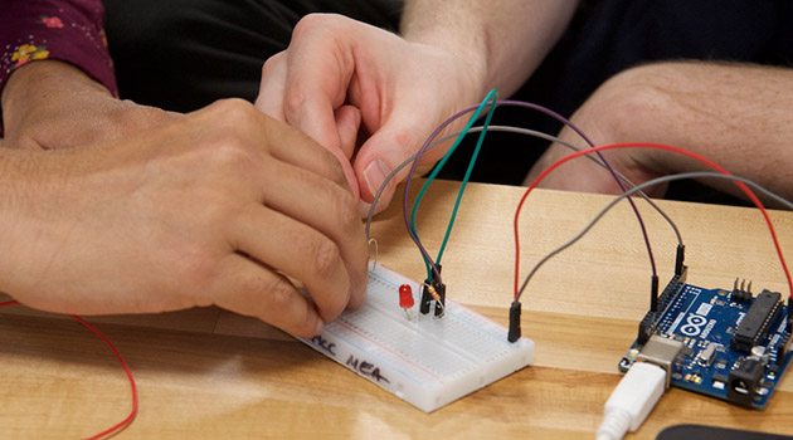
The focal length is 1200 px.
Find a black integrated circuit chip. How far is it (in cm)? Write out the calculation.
Position in the image: (757, 321)
Edge pixels: (738, 351), (777, 292)
Apparent size = √((777 - 738)² + (351 - 292)²) = 71 px
Real size ≈ 2.4 cm
Depth = focal length · real size / apparent size = 1200 · 2.4 / 71 = 40.6 cm
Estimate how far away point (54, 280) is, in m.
0.391
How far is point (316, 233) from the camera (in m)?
0.401
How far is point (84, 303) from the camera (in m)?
0.393
